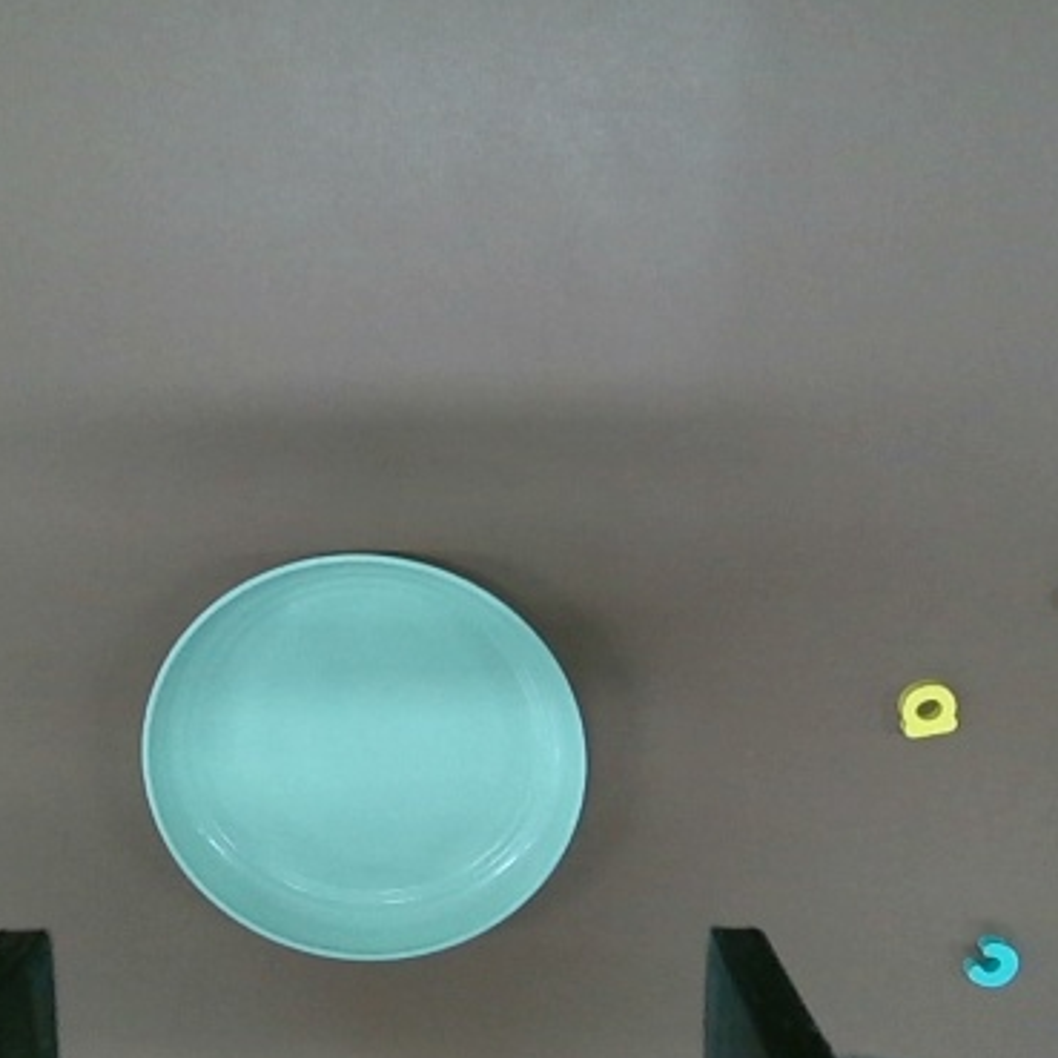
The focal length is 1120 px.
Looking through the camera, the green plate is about 51.2 cm away.
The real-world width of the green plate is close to 19.6 cm.
